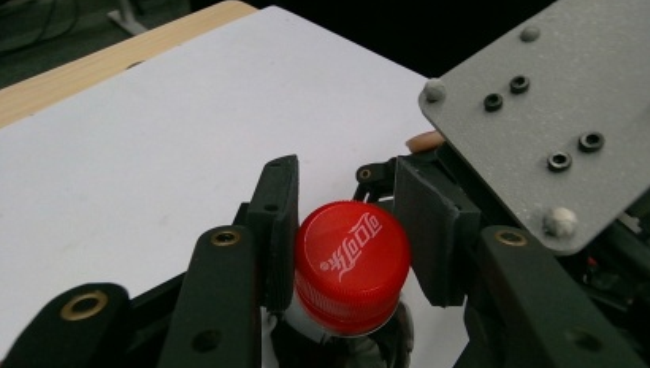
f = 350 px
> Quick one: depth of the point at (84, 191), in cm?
32.1 centimeters.
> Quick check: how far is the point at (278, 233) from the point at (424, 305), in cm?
25.7 centimeters.
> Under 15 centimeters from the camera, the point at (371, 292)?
Yes.
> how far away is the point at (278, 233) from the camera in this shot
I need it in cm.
7.9 centimeters.
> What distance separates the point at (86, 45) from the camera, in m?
1.460 meters.
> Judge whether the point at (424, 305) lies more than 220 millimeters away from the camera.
Yes.
